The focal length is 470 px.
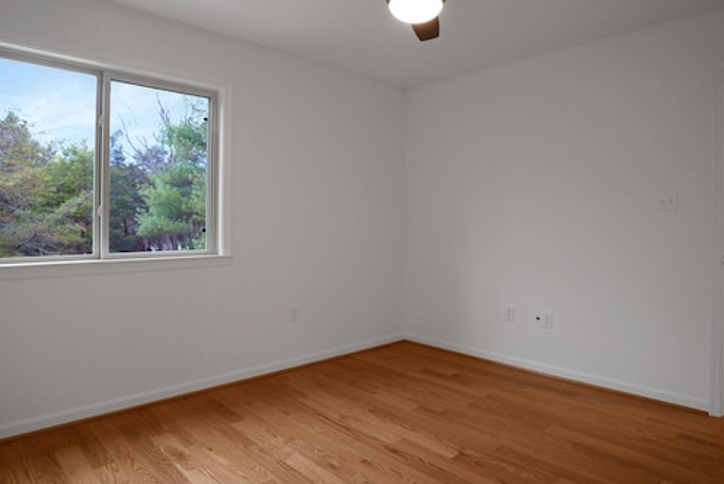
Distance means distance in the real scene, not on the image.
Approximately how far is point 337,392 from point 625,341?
6.82ft

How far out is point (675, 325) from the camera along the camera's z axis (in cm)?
314

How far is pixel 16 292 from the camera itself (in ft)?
8.62

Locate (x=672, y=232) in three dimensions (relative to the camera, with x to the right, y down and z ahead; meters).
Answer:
(2.07, -0.07, 3.13)

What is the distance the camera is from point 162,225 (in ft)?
10.8

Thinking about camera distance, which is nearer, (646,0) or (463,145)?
(646,0)

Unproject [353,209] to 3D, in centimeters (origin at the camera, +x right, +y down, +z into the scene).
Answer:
(-8, -31, 437)

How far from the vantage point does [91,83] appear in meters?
2.95

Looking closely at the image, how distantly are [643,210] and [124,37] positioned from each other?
3.64m

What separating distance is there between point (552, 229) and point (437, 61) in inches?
66.2

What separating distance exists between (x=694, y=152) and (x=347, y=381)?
2852 millimetres

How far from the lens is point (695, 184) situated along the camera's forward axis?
9.89 ft

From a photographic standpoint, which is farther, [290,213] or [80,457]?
[290,213]

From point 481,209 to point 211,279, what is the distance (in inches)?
92.6

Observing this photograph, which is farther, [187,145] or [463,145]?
[463,145]

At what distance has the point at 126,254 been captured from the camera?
3094mm

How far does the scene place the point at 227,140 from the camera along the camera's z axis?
3445mm

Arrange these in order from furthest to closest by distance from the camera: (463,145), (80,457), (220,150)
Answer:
(463,145) → (220,150) → (80,457)

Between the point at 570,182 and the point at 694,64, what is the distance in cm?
108

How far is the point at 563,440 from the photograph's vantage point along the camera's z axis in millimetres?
2637

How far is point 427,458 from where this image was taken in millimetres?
2443

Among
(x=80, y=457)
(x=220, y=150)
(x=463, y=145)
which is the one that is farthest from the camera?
(x=463, y=145)

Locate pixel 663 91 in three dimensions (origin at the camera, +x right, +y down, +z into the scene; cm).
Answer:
(204, -102, 312)
